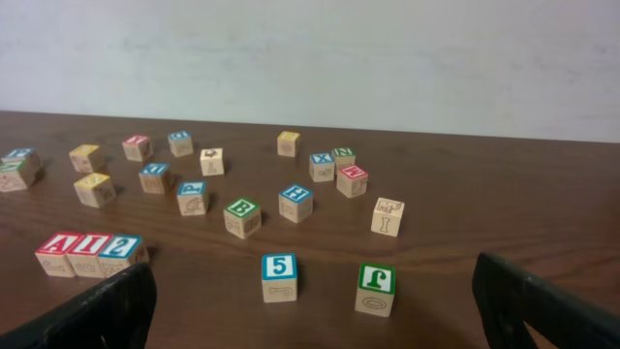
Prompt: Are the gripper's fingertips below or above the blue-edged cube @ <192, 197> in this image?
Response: below

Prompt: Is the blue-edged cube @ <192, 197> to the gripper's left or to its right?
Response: left

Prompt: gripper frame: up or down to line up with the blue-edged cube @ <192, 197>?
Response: down

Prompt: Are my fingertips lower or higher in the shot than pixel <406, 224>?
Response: lower

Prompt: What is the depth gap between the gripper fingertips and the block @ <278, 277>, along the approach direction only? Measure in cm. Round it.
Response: 13

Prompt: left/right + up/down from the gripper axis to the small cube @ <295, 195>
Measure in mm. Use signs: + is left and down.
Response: [14, 105]

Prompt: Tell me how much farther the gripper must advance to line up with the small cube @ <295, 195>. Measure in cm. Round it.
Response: 25

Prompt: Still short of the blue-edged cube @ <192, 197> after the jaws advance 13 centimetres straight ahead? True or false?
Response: true

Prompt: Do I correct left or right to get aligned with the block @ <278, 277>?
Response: left

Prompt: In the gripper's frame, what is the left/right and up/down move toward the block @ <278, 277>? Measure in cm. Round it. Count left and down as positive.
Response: [2, 12]

